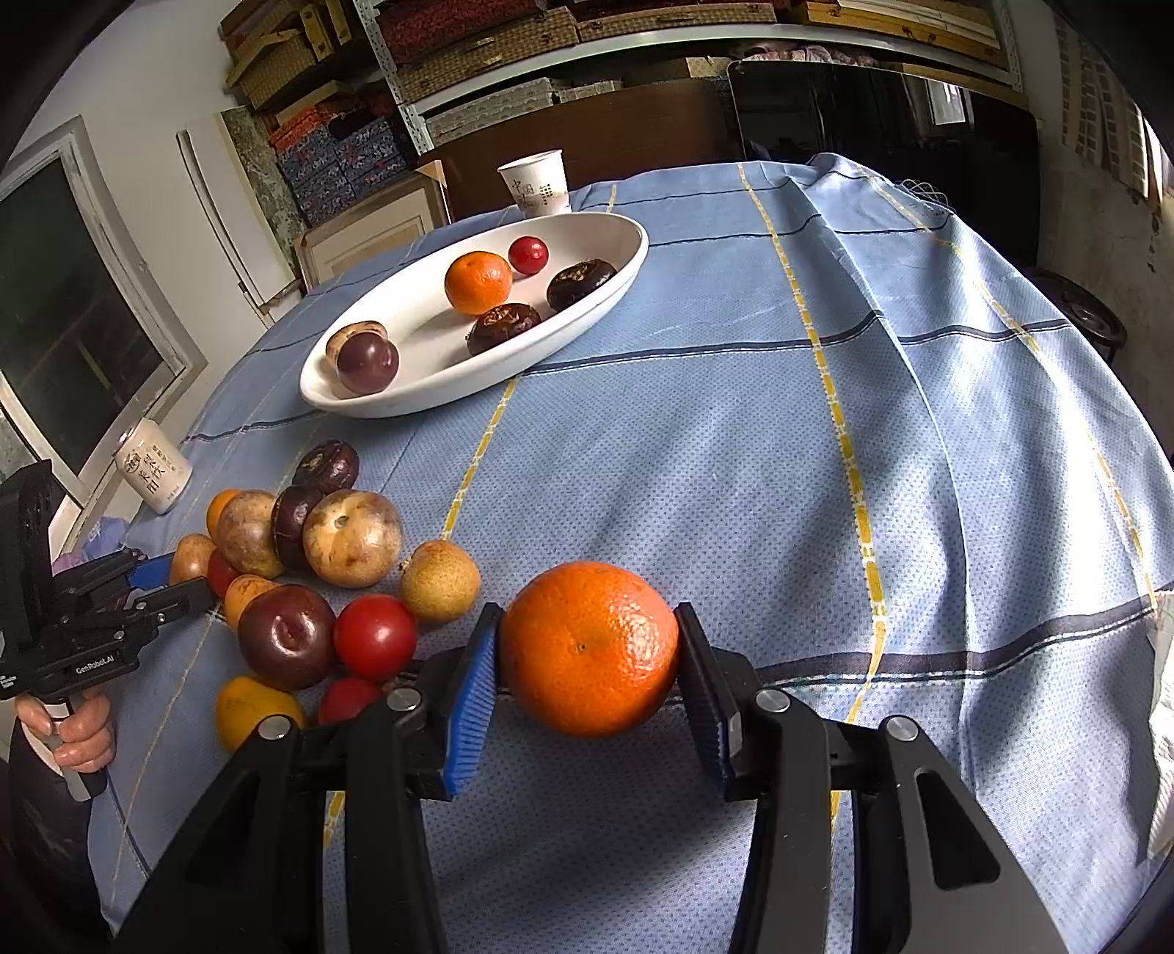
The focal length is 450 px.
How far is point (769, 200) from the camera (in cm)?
34.7
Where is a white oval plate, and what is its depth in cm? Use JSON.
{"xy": [430, 323], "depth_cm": 31.3}
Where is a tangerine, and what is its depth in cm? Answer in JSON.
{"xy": [585, 637], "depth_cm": 9.6}
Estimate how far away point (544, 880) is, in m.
0.083
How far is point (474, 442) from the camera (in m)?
0.210
